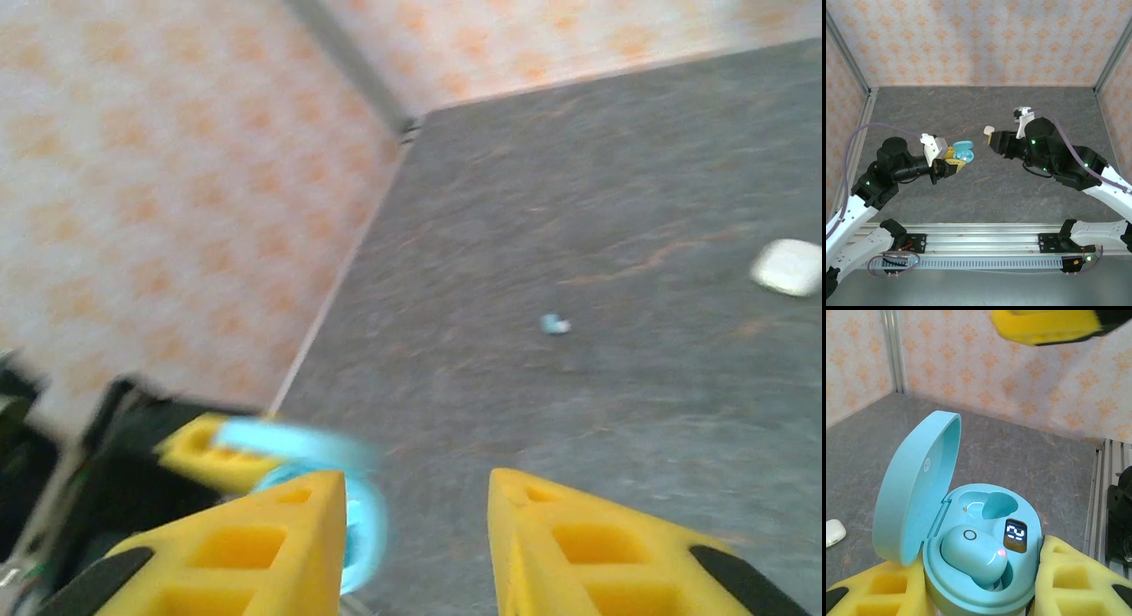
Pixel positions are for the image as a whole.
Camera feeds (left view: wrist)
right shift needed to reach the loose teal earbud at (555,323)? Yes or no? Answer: yes
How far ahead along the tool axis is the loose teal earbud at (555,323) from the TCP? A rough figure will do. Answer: approximately 39cm
